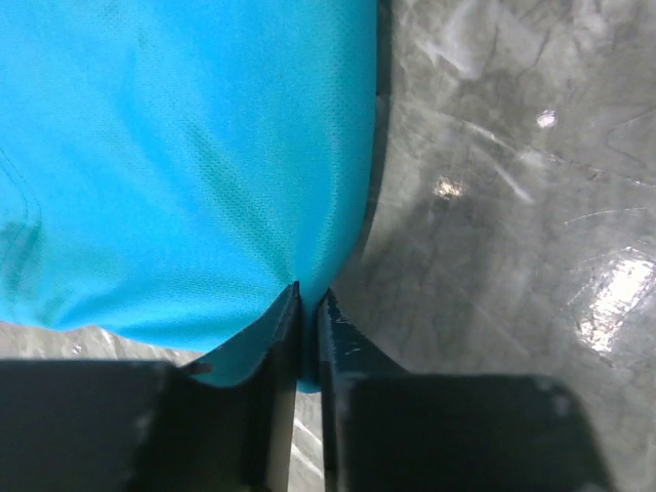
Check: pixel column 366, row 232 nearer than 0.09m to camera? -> No
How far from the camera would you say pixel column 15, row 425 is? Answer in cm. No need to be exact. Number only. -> 3
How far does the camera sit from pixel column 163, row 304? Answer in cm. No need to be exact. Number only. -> 18
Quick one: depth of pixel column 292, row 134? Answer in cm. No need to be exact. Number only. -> 14
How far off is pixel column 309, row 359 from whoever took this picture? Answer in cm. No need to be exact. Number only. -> 14
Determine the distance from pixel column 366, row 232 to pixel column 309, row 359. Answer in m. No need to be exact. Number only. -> 0.05
